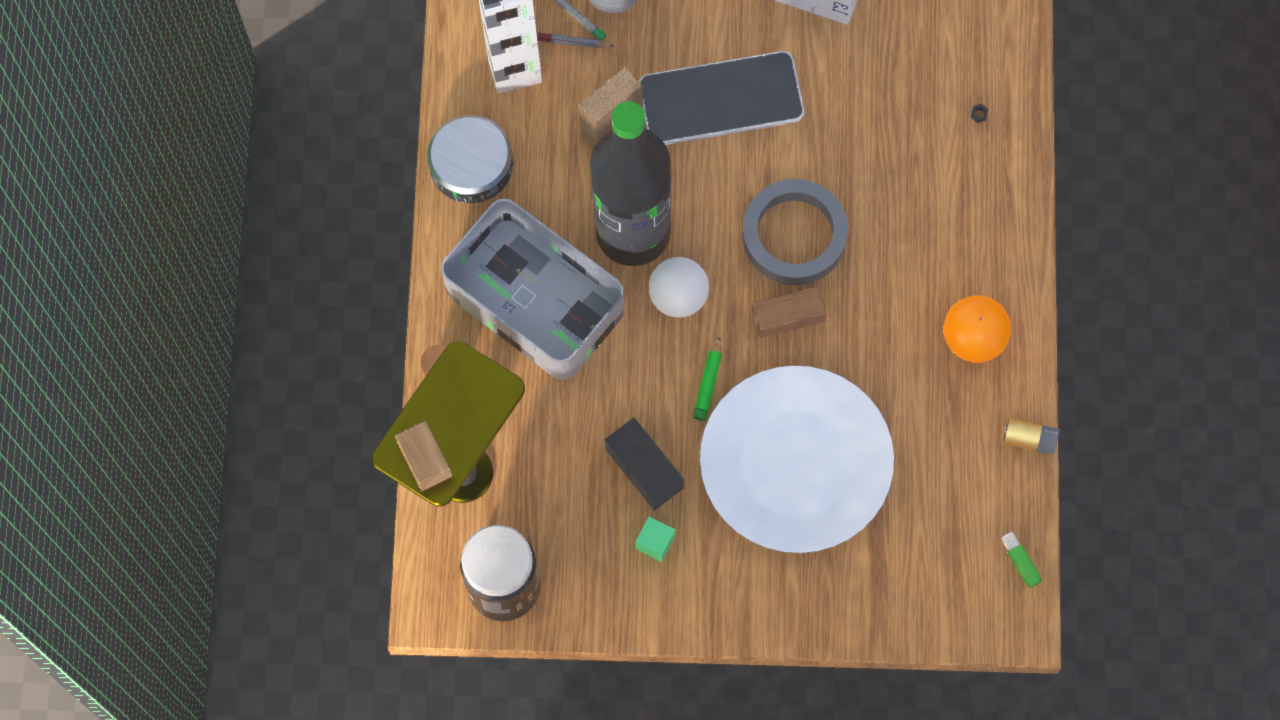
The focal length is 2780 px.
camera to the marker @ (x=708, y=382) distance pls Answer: Approx. 9.0 ft.
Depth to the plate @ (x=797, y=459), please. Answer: Approx. 8.9 ft.
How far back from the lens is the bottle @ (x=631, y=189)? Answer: Approx. 8.5 ft.
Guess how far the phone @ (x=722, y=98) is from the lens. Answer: Approx. 9.3 ft.
